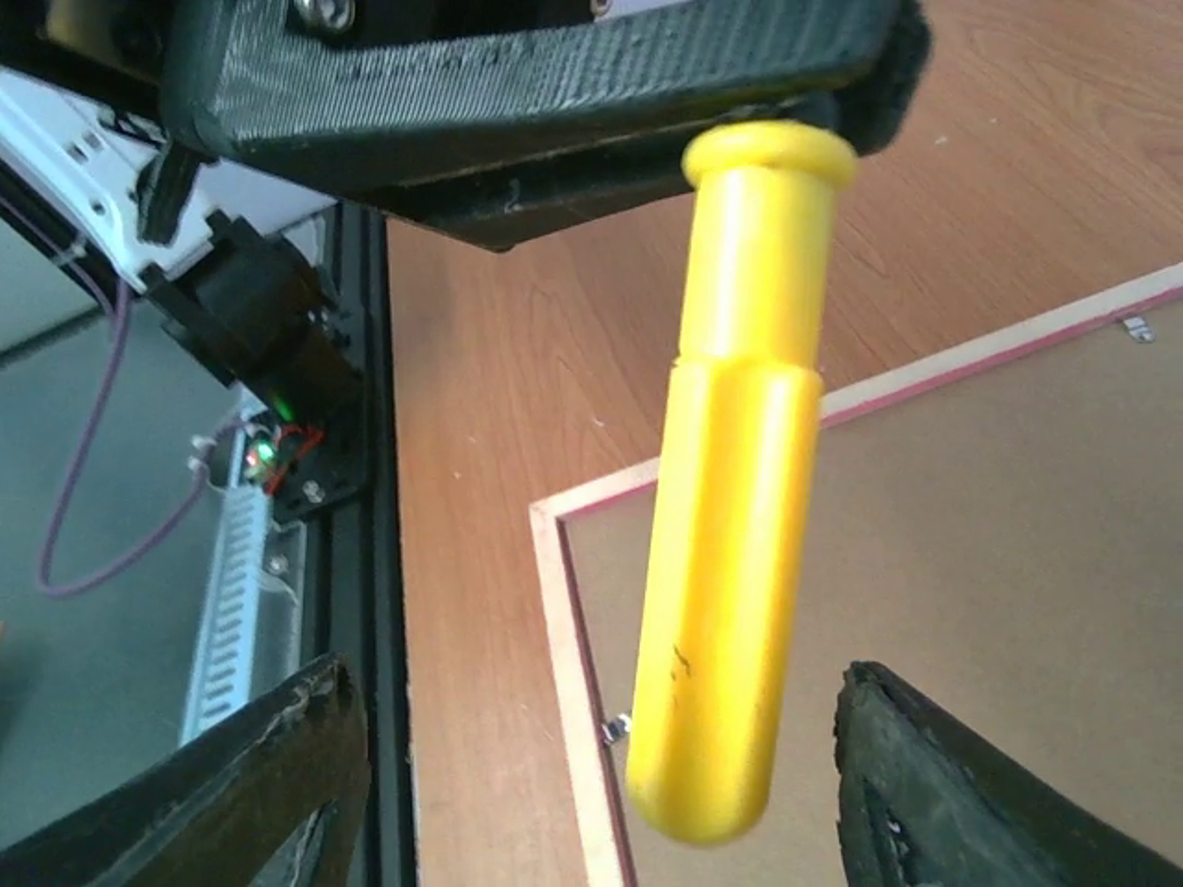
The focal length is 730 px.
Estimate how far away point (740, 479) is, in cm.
8.0
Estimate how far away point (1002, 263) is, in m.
0.40
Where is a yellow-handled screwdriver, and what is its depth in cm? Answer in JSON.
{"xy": [731, 499], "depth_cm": 8.0}
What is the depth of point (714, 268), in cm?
8.4
